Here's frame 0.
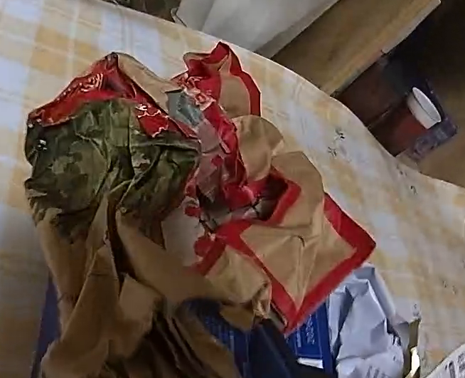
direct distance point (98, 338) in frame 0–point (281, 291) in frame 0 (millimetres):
66
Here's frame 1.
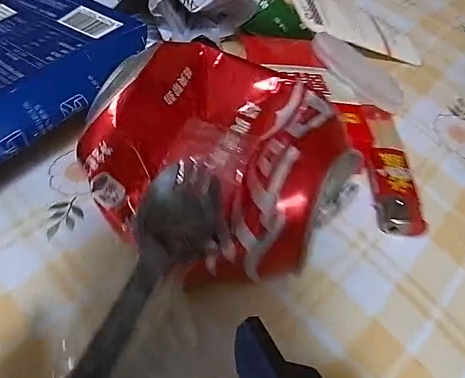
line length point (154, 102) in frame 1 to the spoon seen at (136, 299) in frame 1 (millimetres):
74
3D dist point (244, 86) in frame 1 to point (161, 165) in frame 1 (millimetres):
49
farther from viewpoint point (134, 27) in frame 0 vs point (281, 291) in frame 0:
point (134, 27) in frame 0
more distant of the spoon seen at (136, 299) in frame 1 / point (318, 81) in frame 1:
point (318, 81) in frame 1
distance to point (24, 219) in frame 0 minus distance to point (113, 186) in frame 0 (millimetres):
73
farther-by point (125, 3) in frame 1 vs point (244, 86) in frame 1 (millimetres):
51
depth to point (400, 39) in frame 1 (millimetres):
308
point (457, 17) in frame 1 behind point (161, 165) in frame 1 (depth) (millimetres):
220
